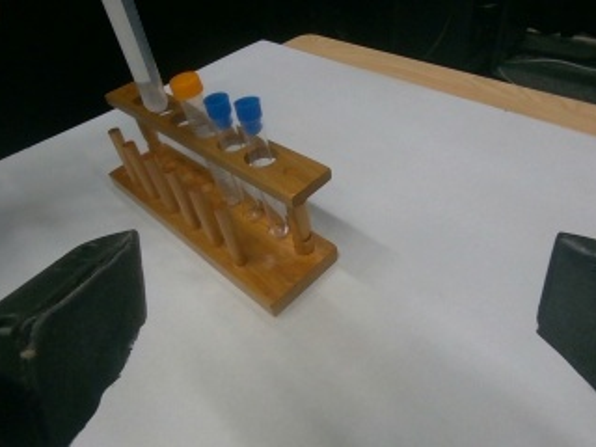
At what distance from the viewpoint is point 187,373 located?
254 millimetres

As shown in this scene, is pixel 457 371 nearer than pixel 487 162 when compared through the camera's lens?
Yes

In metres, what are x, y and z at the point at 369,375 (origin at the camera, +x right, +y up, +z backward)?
(0.042, -0.090, -0.240)

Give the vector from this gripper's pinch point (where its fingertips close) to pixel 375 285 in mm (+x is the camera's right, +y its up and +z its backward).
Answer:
(45, -37, -173)

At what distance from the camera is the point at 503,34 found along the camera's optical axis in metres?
1.532

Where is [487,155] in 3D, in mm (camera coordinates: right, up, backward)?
(175, 63, -374)

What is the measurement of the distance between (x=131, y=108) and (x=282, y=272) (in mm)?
192

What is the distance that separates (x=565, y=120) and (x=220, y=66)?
17.77 inches

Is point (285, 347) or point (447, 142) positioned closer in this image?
point (285, 347)

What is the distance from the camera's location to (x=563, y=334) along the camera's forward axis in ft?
0.262

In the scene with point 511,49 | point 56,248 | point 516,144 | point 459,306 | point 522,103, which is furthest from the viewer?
point 511,49

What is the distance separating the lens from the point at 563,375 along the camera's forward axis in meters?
0.226

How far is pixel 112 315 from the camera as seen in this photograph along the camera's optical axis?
0.239 ft

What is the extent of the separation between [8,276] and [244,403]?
239 mm

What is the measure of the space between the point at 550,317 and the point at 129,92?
37.0 centimetres

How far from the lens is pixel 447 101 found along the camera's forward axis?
45.1cm

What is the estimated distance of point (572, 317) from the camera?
3.03 inches

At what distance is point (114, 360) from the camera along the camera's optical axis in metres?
0.074

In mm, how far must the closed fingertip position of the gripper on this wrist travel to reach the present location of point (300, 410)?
154

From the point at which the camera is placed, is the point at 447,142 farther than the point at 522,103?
No

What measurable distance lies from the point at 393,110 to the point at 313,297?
261 mm

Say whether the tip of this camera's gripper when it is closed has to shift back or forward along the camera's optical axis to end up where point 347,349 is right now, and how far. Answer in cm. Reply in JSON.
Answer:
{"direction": "forward", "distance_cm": 14.1}

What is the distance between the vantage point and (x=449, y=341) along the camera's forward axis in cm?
24.8

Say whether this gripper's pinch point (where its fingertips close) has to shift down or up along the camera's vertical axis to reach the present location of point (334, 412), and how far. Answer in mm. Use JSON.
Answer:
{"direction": "down", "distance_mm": 100}

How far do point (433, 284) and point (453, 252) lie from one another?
0.035m

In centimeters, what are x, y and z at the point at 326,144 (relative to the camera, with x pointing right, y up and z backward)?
(3.0, 8.2, -41.8)

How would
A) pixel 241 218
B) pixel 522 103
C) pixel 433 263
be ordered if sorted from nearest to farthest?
1. pixel 433 263
2. pixel 241 218
3. pixel 522 103
